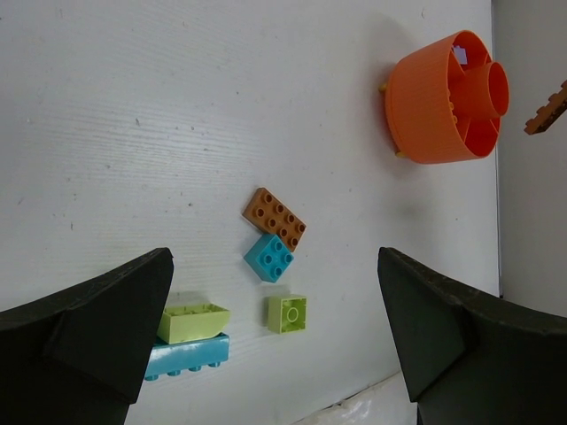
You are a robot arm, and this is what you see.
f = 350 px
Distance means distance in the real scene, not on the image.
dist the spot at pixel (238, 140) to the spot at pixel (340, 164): 13 centimetres
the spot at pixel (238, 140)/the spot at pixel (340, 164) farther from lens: The spot at pixel (340, 164)
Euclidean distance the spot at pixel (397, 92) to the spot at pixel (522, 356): 40 centimetres
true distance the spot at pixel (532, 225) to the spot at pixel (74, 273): 80 centimetres
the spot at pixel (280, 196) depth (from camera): 34 centimetres
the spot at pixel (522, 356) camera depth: 6 centimetres
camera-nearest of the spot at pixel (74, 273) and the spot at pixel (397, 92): The spot at pixel (74, 273)
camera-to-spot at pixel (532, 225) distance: 71 centimetres
